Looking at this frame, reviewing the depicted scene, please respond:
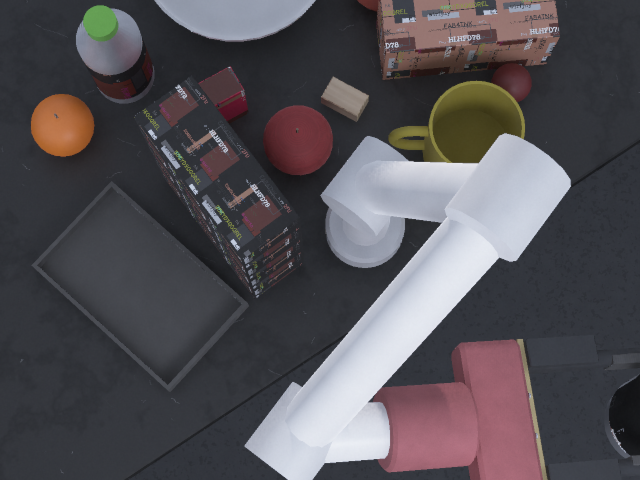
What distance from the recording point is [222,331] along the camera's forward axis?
53.02 inches

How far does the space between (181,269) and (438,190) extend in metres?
0.439

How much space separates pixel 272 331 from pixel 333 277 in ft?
0.264

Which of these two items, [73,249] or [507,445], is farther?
[73,249]

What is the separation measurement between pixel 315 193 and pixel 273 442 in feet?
1.209

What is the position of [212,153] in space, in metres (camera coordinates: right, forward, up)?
(-0.090, 1.170, 0.073)

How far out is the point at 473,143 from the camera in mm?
1395

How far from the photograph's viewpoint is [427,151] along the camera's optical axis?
1.353 metres

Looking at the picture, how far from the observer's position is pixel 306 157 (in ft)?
4.397

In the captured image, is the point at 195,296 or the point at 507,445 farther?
the point at 195,296

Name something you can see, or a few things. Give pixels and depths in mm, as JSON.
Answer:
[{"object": "box", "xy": [463, 35], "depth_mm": 1329}, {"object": "mug", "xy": [464, 124], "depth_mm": 1398}]

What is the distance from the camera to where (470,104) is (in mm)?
1385

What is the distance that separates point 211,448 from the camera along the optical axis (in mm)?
2033

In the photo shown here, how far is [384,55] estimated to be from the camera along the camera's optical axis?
1.350 meters

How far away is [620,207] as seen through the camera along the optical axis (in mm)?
2098

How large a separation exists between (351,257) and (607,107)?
1.006 feet

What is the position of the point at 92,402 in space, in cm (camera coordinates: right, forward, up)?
(-22.1, 135.2, -15.8)
